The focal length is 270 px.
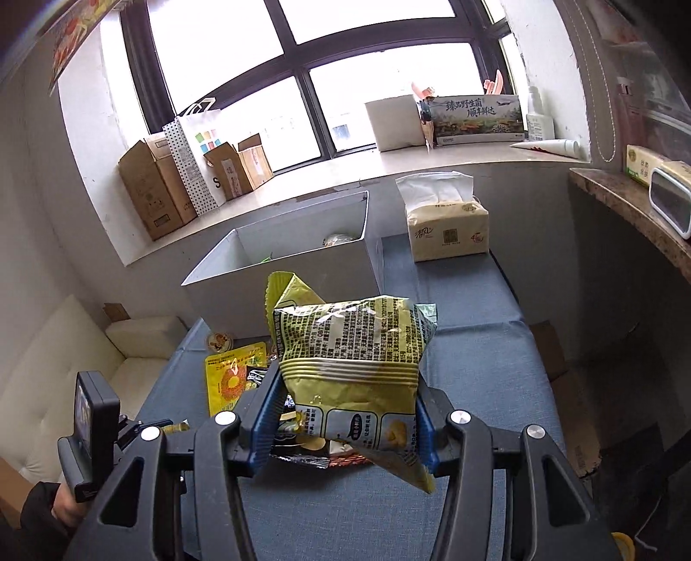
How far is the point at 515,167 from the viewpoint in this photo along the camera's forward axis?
1.312 ft

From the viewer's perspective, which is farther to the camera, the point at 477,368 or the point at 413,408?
the point at 477,368

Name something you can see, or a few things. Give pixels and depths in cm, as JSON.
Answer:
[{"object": "yellow-green chip bag", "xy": [350, 349], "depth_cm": 9.4}, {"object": "open white box", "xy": [298, 259], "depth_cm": 30.6}]

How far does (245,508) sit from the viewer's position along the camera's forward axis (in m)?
0.19

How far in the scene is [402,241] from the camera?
20.14 inches

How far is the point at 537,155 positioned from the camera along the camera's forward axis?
412 millimetres

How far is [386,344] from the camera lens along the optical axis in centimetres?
9.3

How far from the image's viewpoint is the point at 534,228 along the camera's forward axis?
1.521ft

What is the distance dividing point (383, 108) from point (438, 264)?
595mm

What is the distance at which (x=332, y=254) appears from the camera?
0.977 feet

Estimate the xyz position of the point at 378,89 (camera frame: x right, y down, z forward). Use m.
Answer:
(0.144, -0.811, 0.783)

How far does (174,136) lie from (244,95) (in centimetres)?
35.6

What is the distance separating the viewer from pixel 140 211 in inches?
31.98

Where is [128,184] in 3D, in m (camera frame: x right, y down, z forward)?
(-0.846, -0.457, 0.733)

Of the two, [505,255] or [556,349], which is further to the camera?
[556,349]

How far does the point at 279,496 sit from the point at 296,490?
0.063 feet

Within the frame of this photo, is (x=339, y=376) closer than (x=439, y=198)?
Yes

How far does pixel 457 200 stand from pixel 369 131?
734mm
